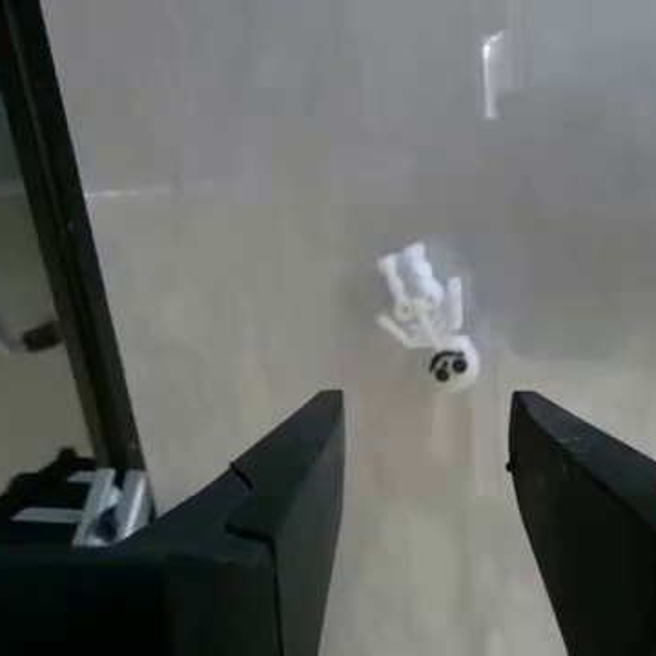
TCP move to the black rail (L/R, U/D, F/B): 4 inches left, 0 inches up and 2 inches forward
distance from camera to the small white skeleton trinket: 6 inches
